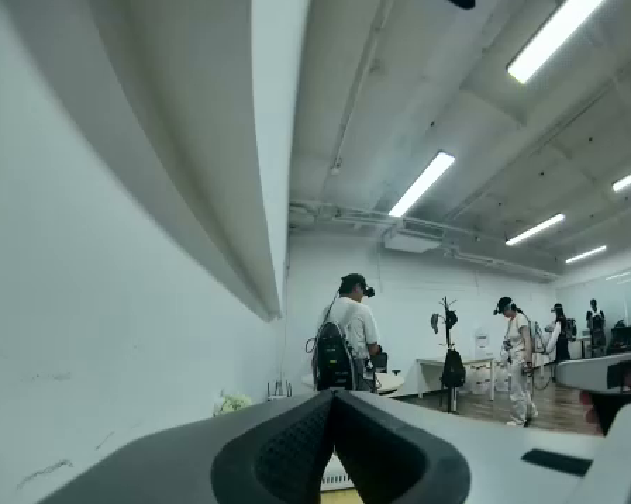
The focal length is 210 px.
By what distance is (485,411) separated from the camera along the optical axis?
1.933 meters

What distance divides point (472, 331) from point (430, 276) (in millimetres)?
1532

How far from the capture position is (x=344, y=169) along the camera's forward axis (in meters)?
2.703

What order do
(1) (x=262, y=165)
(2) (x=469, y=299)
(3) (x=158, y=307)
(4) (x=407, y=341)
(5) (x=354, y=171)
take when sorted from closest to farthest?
1. (3) (x=158, y=307)
2. (1) (x=262, y=165)
3. (5) (x=354, y=171)
4. (4) (x=407, y=341)
5. (2) (x=469, y=299)

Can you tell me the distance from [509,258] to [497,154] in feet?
9.733

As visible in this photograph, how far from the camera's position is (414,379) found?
10.276 ft

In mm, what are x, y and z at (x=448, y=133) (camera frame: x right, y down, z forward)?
(1551, -1492, 2193)

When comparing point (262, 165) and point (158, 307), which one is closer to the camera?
point (158, 307)

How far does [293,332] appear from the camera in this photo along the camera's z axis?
10.635 feet

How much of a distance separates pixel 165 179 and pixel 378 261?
3928mm

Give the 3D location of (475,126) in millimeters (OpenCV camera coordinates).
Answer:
(1837, -1581, 2025)

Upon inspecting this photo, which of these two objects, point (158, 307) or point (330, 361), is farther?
point (330, 361)

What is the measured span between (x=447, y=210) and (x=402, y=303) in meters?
1.953

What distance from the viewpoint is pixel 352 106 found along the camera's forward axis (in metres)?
1.696

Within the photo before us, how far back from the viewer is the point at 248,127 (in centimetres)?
33.7

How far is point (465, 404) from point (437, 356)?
1059 mm

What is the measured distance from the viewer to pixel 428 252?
4224 millimetres

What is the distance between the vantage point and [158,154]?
0.311m

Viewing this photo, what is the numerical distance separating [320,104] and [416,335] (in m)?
3.784

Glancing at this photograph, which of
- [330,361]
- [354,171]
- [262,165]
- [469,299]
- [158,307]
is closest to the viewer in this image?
[158,307]

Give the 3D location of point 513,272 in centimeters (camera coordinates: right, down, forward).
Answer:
(530.9, 33.4, 441.3)

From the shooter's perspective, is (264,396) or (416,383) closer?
(264,396)

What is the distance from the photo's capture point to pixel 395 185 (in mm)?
3088
